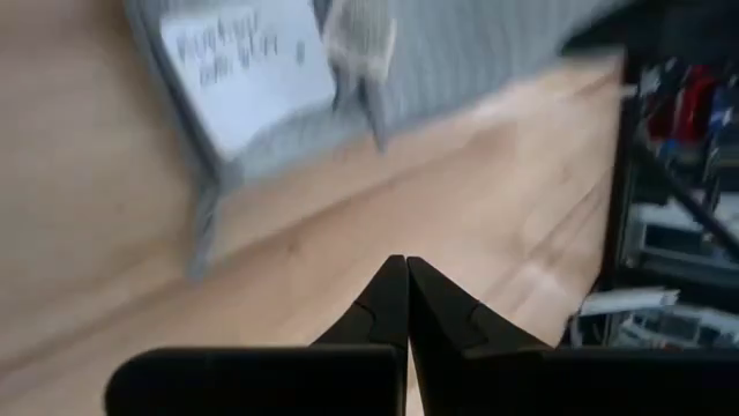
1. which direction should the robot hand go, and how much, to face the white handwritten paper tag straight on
left: 0.049 m / up: 0.061 m
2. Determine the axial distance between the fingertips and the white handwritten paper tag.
0.027 m
